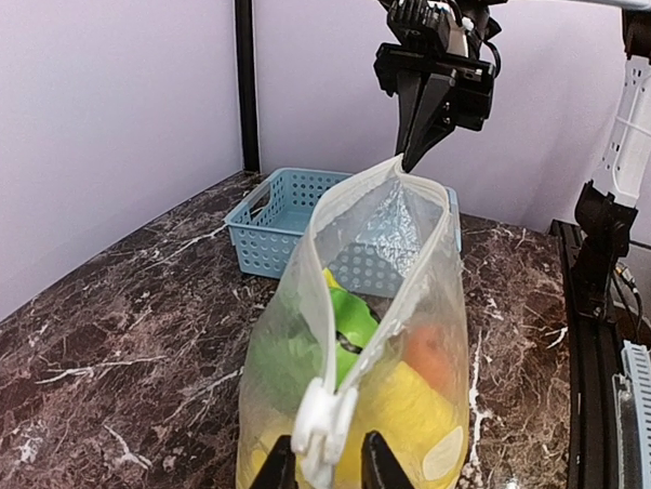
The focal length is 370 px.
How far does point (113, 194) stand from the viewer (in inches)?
22.88

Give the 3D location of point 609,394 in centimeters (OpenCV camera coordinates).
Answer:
(31.5, 16.3, 30.3)

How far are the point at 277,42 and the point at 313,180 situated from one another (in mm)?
392

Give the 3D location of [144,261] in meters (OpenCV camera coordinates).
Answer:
(-0.283, 0.025, 0.532)

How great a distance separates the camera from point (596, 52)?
48.9 centimetres

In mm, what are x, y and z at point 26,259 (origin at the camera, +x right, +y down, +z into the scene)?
(-463, 20, 445)

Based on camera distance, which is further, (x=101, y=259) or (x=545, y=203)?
(x=545, y=203)

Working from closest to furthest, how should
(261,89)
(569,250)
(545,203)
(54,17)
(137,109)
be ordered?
(54,17) < (569,250) < (137,109) < (545,203) < (261,89)

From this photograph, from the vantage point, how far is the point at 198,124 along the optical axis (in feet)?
2.418

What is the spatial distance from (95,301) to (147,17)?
50.4cm

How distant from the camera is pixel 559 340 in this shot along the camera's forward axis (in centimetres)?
38.5

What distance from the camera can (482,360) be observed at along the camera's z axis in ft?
1.209

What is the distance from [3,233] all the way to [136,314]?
0.844ft

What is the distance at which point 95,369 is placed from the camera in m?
0.345

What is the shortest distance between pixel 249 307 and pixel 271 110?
0.569 metres

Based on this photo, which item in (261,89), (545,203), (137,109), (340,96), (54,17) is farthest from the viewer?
(261,89)

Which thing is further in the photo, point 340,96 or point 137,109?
point 340,96

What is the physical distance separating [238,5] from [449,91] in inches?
27.85

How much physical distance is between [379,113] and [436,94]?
1.664ft

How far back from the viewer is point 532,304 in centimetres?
44.6

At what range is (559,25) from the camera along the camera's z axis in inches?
19.66

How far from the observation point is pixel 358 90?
73.7 cm

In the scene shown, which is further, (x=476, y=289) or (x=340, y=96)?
(x=340, y=96)
